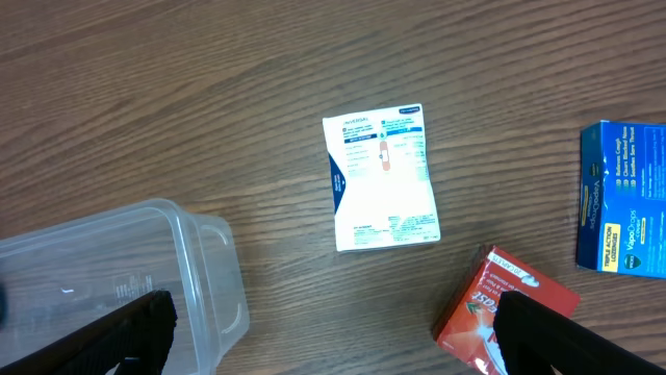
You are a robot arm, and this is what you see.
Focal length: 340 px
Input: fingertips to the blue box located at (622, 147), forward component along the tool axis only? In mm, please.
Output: I'd say 169 millimetres.
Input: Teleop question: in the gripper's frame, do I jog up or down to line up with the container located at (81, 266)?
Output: You'd move down.
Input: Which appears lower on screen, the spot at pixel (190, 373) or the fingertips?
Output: In the photo, the spot at pixel (190, 373) appears lower than the fingertips.
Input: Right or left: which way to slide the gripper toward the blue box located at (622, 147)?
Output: right
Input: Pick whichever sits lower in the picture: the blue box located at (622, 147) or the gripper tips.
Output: In the picture, the gripper tips appear lower than the blue box located at (622, 147).
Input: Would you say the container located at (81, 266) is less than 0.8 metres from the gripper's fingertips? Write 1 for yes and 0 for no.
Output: 1
